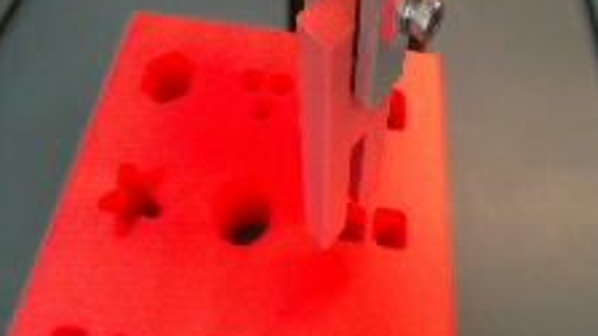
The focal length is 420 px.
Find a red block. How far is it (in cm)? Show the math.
Position in the image: (177, 249)
Edges: (44, 246), (447, 246)
Size in pixels = 447 - 44 = 403 px
Actual size ≈ 22.6 cm
Distance = focal length · actual size / size in pixels = 420 · 22.6 / 403 = 23.6 cm
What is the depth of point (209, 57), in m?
0.293
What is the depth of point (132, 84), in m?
0.279
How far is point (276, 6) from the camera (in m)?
0.386
